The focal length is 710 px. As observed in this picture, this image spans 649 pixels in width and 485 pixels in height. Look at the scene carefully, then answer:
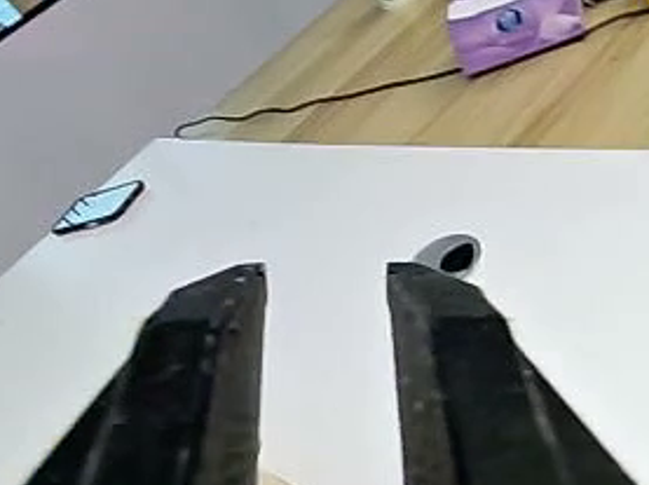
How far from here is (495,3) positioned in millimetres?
675

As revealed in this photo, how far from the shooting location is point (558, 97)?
61.2 centimetres

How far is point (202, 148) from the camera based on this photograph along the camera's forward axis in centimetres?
95.6

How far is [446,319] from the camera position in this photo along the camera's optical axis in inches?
2.98

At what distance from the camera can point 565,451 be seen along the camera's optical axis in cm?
6.2

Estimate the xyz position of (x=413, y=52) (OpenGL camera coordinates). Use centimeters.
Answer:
(10.8, 23.1, -87.5)

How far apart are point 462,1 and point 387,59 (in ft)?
0.651

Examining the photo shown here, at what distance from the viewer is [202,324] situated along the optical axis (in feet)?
0.247

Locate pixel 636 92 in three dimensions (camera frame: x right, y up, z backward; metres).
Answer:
(0.239, 0.115, -0.556)

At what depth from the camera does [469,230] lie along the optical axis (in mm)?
505

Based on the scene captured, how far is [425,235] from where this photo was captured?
52.9 cm

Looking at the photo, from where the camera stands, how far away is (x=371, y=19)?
1080 millimetres

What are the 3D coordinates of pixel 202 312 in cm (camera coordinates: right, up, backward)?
(-1.3, -0.8, -7.8)

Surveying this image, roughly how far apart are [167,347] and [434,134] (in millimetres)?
631
